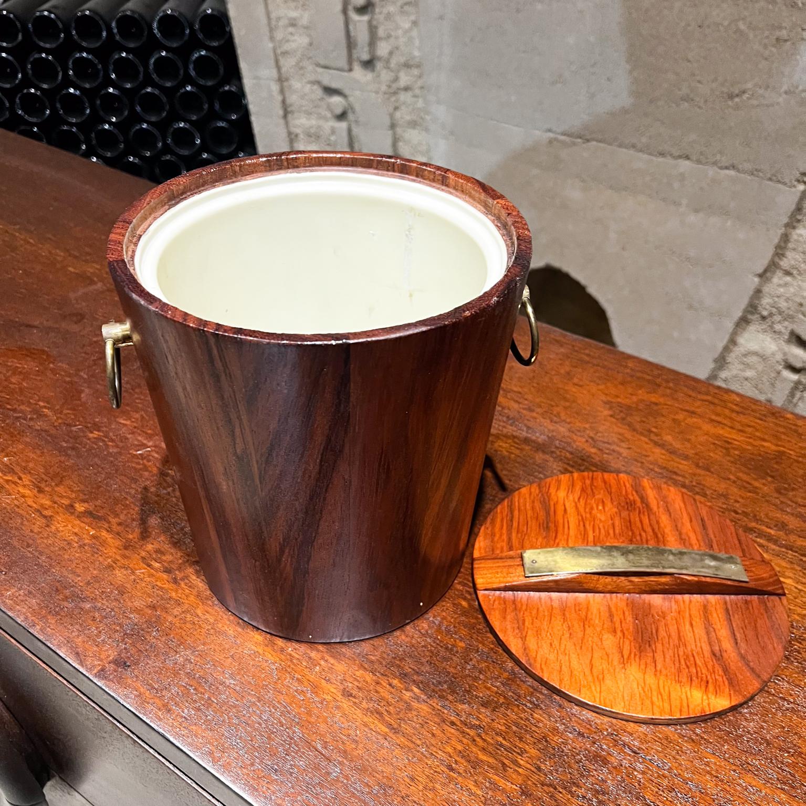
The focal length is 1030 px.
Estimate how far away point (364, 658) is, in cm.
53.7
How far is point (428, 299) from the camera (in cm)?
55.4
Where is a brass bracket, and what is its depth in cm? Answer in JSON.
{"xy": [632, 561], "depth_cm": 53.6}
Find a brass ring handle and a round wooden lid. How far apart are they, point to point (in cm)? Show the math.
Brass ring handle: pixel (113, 357), depth ≈ 48.9 cm
Round wooden lid: pixel (630, 596), depth ≈ 54.6 cm
Gap in the image plane ≈ 28.7 cm
Depth gap = 54.6 − 48.9 = 5.7 cm
Straight-line distance = √(gap in the image plane² + depth gap²) = √(28.7² + 5.7²) = 29.3 cm
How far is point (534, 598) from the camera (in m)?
0.546
